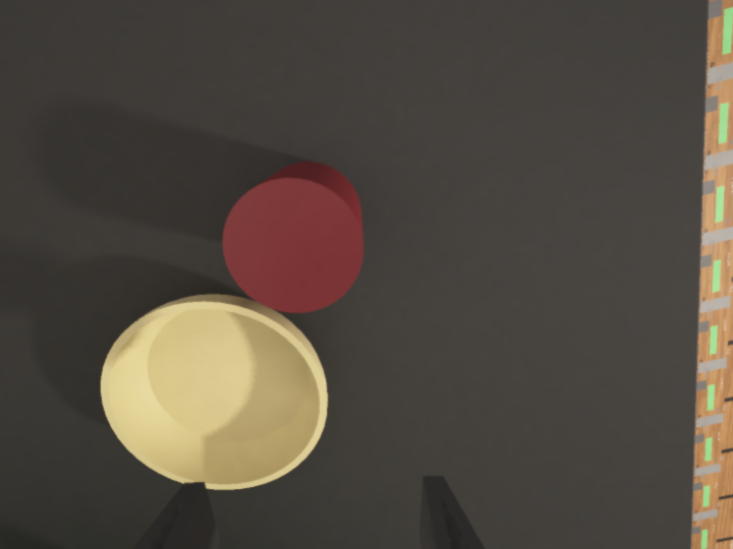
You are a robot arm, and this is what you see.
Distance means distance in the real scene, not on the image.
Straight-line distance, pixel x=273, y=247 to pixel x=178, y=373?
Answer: Roughly 0.075 m
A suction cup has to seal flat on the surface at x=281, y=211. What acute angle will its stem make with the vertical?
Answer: Roughly 0 deg
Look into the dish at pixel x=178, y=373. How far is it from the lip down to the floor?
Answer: Roughly 0.015 m
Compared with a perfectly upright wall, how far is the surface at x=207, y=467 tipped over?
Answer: Roughly 12 deg
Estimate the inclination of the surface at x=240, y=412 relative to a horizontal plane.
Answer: Roughly 0 deg
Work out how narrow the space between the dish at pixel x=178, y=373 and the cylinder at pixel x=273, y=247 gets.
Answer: Roughly 0.012 m
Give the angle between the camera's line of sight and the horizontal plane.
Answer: Roughly 70 deg
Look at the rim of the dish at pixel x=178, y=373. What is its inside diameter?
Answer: Roughly 0.062 m
